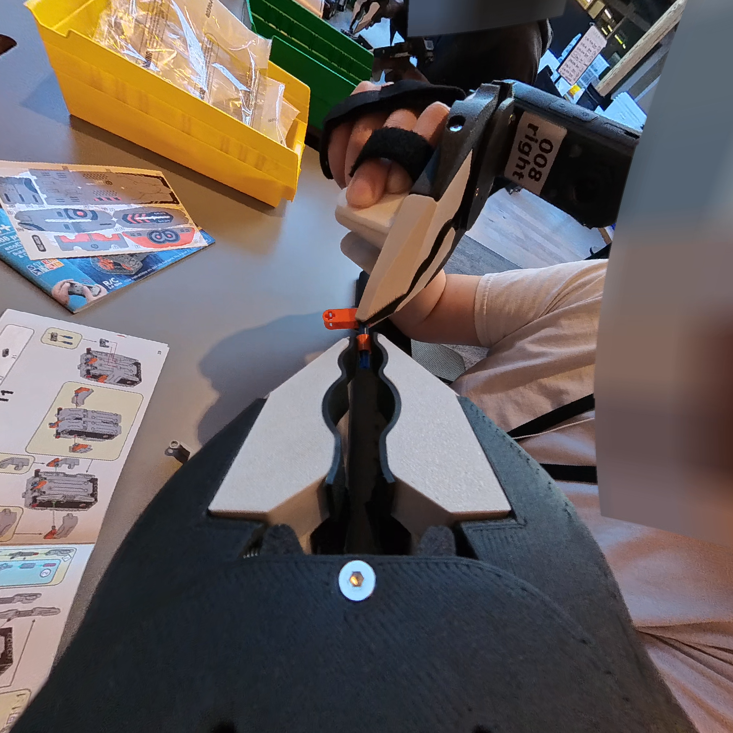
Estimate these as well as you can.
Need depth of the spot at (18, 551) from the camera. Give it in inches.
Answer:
8.5 inches or so.
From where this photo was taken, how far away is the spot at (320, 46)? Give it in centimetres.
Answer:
Roughly 66.7 centimetres from the viewpoint.
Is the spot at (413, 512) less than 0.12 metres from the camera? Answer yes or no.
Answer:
Yes.
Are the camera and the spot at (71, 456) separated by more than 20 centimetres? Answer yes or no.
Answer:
Yes.
